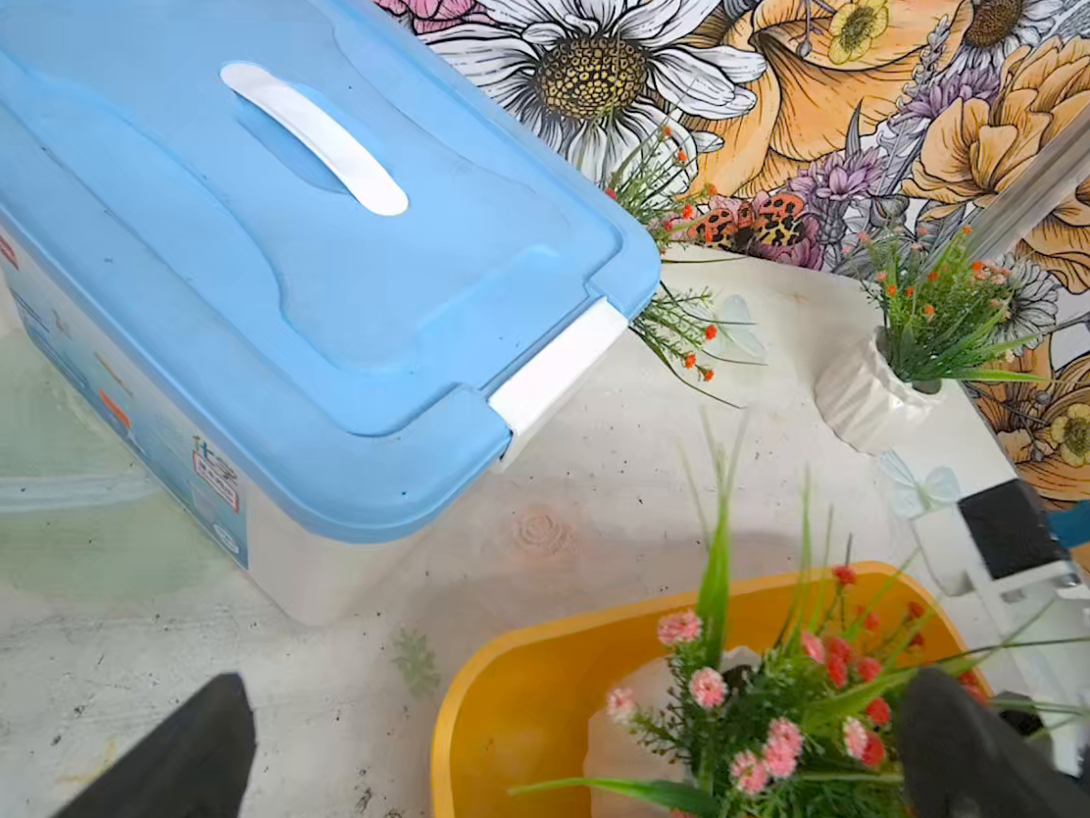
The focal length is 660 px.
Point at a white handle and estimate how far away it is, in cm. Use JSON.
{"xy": [282, 102], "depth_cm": 32.0}
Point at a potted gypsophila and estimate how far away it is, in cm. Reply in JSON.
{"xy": [942, 339], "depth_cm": 58.5}
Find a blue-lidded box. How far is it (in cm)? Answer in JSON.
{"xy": [322, 278], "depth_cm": 26.7}
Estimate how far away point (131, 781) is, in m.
0.072
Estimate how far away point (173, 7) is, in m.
0.338
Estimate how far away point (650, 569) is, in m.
0.457
